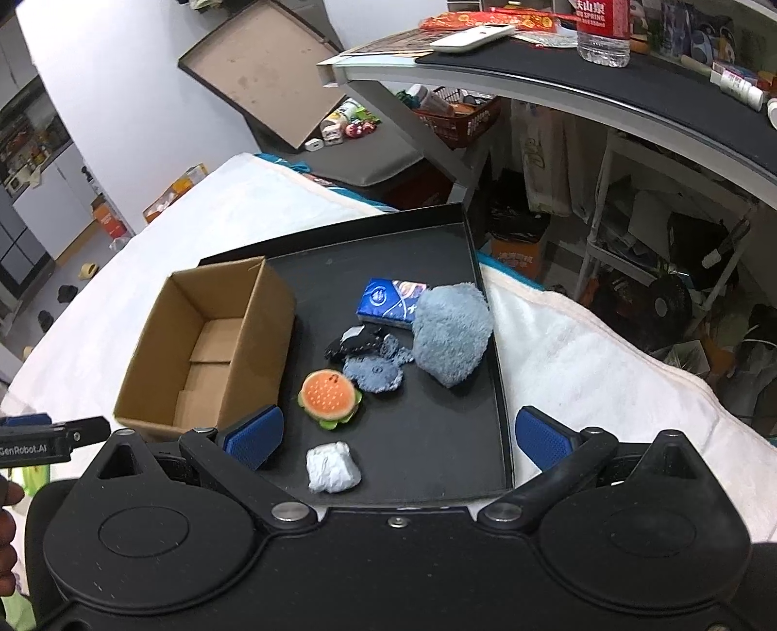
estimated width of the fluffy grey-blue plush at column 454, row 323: 6.5 cm
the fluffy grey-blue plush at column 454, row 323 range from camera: 29.3 cm
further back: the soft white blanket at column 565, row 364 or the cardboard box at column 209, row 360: the cardboard box
